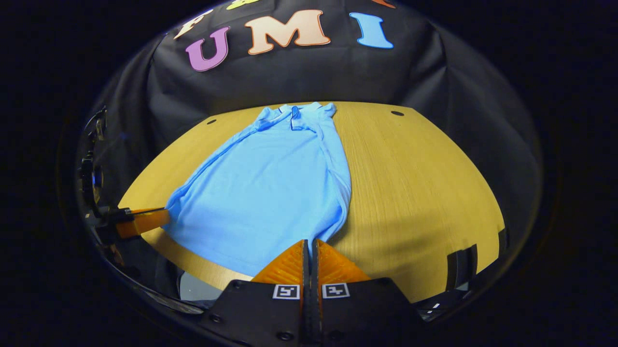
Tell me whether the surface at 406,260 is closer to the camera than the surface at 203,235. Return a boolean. True
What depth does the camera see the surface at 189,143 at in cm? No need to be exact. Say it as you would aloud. Forty-five centimetres
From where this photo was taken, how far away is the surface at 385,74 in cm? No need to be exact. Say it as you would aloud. Forty-eight centimetres
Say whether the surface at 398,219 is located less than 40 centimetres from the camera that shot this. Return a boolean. True
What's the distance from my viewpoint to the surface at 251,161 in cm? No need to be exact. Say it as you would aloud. Thirty-one centimetres
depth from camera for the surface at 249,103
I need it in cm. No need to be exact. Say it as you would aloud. Sixty-four centimetres
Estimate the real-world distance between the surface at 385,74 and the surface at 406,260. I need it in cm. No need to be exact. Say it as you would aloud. Seventy-six centimetres
